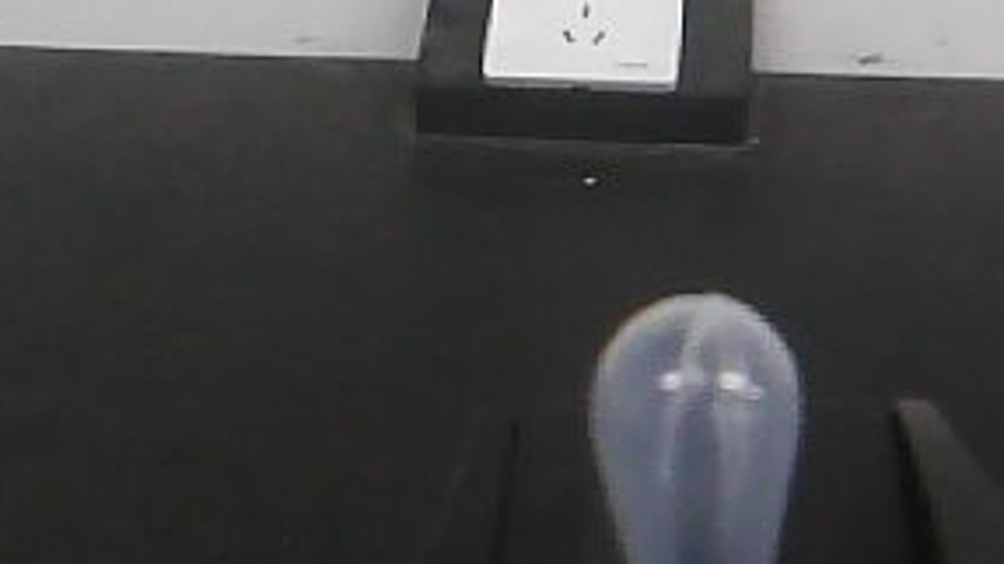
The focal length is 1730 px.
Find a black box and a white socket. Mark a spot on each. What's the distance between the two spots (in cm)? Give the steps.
Black box: pixel (449, 40), depth ≈ 77.2 cm
White socket: pixel (589, 8), depth ≈ 77.8 cm
Gap in the image plane ≈ 6.4 cm
Depth gap = 77.8 - 77.2 = 0.6 cm
Straight-line distance = √(gap in the image plane² + depth gap²) = √(6.4² + 0.6²) = 6.4 cm
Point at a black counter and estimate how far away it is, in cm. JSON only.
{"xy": [8, 345], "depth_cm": 59.1}
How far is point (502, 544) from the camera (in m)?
0.102
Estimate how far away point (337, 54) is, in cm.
84.5
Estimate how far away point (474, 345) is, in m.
0.598
